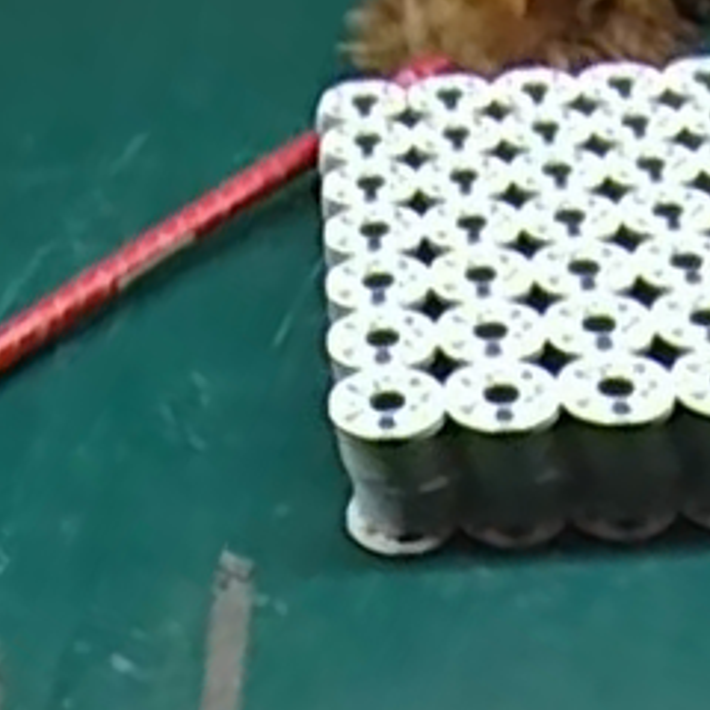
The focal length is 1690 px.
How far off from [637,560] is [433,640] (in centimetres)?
6.1

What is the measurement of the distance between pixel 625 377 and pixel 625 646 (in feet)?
0.242

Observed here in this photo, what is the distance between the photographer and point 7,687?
428 mm

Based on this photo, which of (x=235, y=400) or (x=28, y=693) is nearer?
(x=28, y=693)

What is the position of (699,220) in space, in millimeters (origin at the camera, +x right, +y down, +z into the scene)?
(107, -42, 526)

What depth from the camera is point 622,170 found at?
0.557 m

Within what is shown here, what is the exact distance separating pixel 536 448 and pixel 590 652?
5.6cm

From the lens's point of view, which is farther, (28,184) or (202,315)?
(28,184)

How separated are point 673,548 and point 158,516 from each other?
0.144 metres

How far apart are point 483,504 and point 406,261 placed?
0.293 ft

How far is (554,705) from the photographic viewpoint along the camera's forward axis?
0.416m

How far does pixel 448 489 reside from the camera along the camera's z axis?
45.9cm

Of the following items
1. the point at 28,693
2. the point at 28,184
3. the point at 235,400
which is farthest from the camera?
the point at 28,184

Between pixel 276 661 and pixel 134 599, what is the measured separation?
0.046 m

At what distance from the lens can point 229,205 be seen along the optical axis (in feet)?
1.984

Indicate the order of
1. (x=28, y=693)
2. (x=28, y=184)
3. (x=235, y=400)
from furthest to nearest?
(x=28, y=184) > (x=235, y=400) > (x=28, y=693)

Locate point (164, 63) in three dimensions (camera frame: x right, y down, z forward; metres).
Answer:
(-0.083, -0.127, 0.731)

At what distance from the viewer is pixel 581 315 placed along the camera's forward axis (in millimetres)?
485

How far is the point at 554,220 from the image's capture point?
53.3 cm

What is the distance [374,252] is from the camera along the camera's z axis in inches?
20.53

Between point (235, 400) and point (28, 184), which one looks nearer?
point (235, 400)

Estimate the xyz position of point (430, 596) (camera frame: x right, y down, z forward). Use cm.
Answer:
(2.0, 6.4, 45.1)

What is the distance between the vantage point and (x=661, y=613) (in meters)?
0.437
